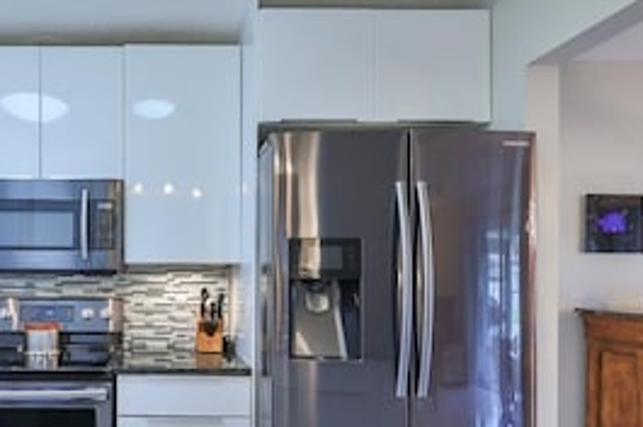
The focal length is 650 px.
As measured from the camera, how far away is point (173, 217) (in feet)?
9.12

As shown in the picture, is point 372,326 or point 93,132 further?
point 93,132

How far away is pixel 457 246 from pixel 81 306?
1604mm

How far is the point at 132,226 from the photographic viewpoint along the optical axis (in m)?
2.73

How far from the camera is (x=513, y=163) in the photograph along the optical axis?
2439 millimetres

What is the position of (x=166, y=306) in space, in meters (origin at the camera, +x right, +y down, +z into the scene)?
(-0.75, 0.45, 3.03)

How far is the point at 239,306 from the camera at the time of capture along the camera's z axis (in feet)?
9.46

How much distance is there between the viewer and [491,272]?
93.6 inches

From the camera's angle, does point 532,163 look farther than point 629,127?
No

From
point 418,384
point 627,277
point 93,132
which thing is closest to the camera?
point 418,384

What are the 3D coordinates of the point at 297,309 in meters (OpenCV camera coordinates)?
(-0.10, 0.33, 2.29)

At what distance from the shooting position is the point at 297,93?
263 centimetres

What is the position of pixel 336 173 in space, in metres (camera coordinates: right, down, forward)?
(0.02, -0.13, 2.31)

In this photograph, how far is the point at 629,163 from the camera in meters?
3.74

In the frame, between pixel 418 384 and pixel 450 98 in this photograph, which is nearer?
pixel 418 384

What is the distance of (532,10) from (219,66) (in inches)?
46.5

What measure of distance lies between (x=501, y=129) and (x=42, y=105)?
1.83 metres

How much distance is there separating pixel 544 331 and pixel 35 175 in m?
2.07

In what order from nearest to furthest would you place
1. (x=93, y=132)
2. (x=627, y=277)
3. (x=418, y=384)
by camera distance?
(x=418, y=384) → (x=93, y=132) → (x=627, y=277)

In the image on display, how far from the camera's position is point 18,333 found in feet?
8.76

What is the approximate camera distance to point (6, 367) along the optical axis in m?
2.28

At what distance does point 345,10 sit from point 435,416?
1539mm

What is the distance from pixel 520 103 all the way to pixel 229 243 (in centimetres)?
121
